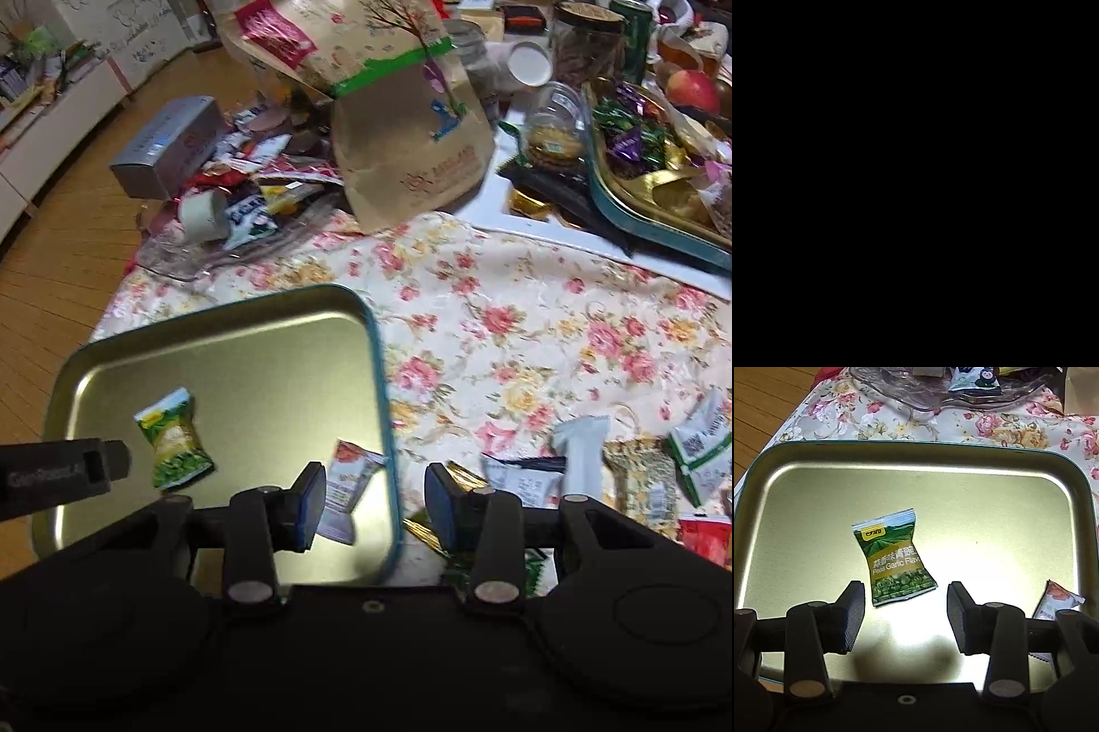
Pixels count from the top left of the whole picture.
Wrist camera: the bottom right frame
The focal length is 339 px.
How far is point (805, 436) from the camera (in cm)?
31.4
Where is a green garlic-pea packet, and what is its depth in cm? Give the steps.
Position in the image: (894, 563)
Edge pixels: (882, 516), (906, 599)
Size in pixels = √((906 - 882)² + (599 - 516)²) = 86 px
Real size ≈ 6.8 cm
Depth = focal length × real size / size in pixels = 339 × 6.8 / 86 = 26.8 cm
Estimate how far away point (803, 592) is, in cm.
26.2
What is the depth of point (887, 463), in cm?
30.1
